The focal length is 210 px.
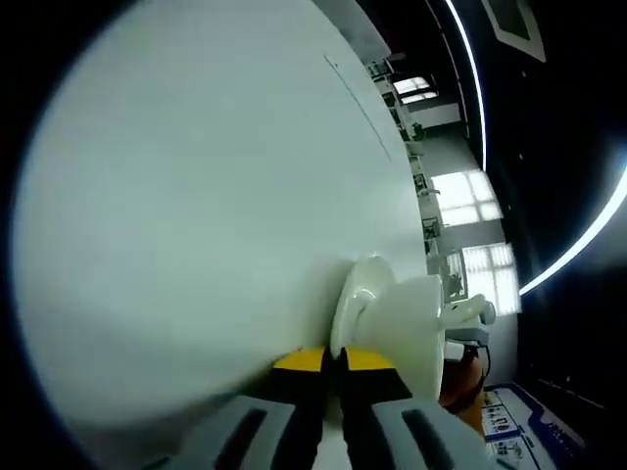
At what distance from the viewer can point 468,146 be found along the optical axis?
3785mm

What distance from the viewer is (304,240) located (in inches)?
4.89

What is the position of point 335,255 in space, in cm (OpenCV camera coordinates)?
(0.6, 0.3, 15.3)

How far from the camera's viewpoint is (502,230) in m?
3.40

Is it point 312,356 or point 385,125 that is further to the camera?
point 385,125

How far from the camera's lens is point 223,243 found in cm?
7.8

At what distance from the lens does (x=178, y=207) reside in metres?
0.06

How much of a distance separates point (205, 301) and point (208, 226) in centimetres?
2.9

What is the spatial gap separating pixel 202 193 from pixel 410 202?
63.6cm

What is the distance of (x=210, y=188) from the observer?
0.244ft

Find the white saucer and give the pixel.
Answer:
(351, 299)

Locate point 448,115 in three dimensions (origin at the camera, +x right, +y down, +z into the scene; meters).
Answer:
(2.924, -3.296, 3.542)

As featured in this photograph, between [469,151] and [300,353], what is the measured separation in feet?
18.91

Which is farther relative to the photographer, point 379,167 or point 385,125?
point 385,125

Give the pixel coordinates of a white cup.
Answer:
(411, 323)

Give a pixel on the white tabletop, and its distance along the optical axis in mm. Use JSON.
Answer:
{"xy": [186, 225], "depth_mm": 64}

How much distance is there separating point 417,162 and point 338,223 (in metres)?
3.96

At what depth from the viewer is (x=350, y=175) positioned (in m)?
0.20

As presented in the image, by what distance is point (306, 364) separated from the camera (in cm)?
8.7

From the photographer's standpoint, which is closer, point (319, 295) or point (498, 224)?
point (319, 295)
